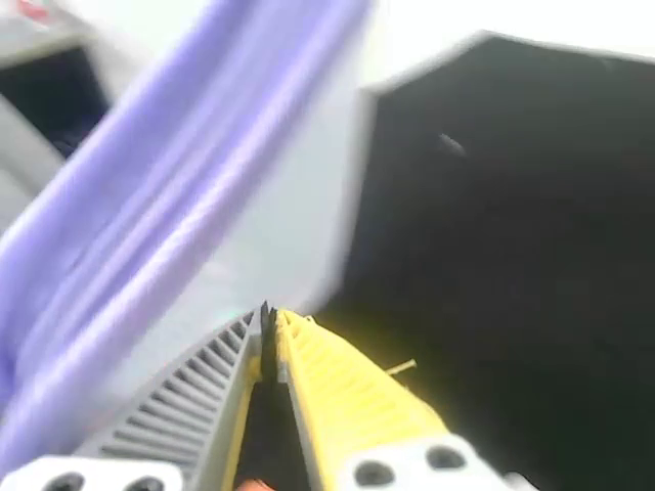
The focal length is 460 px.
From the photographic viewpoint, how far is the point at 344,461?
0.078 m

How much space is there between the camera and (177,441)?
0.083 metres

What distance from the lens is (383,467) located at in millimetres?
76

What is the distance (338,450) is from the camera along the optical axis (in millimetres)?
81
